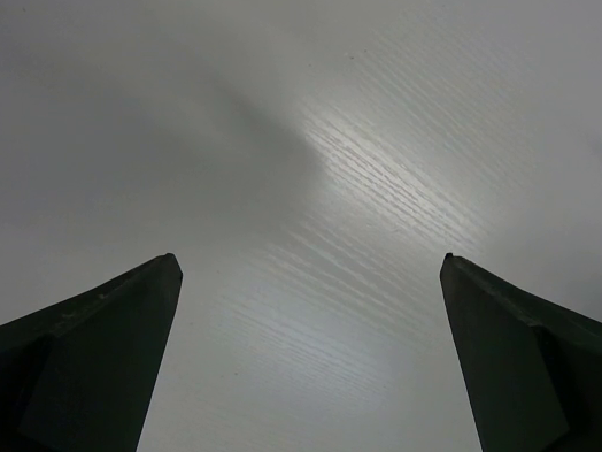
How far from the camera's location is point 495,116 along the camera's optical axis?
23.2 cm

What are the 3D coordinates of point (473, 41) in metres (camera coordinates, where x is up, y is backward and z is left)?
(0.092, -0.217, -0.087)

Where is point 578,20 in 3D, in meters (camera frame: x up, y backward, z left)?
(0.108, -0.222, -0.146)

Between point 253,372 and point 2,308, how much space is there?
0.127 m

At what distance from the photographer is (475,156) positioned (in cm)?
23.7

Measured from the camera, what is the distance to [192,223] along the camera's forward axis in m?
0.224

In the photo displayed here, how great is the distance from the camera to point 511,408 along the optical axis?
9.0 centimetres

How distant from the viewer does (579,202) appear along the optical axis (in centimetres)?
25.8

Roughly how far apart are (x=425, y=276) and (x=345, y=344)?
0.199 ft

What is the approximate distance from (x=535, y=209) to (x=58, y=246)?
0.835ft

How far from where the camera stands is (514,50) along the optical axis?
0.222m

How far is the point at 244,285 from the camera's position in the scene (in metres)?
0.239

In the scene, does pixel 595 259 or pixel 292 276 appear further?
pixel 595 259

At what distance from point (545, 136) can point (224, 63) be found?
17.6 centimetres

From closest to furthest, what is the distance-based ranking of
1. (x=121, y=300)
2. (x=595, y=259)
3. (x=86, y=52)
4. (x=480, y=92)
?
(x=121, y=300)
(x=86, y=52)
(x=480, y=92)
(x=595, y=259)

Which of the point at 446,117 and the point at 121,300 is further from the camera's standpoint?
the point at 446,117

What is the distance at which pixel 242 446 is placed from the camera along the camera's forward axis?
0.273 metres

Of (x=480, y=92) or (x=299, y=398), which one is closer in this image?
(x=480, y=92)

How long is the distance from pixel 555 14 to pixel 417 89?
8.4 cm

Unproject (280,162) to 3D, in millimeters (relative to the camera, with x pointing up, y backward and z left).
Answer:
(31, -221, 10)

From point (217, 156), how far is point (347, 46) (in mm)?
81

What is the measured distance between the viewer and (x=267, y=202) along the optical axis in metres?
0.226

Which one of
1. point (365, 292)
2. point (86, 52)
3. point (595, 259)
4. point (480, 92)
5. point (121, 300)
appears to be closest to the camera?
point (121, 300)
